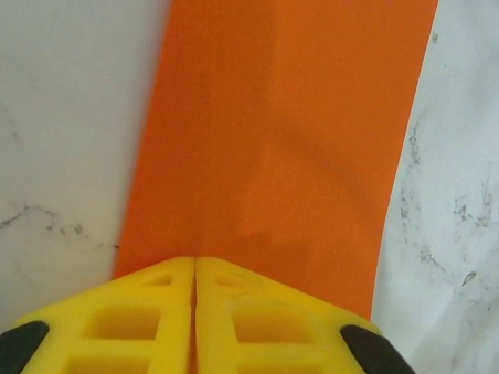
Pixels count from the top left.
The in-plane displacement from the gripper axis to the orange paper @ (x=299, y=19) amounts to 2.4cm to the right and 4.9cm up.
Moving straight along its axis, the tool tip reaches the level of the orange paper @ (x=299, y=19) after 3.2cm.
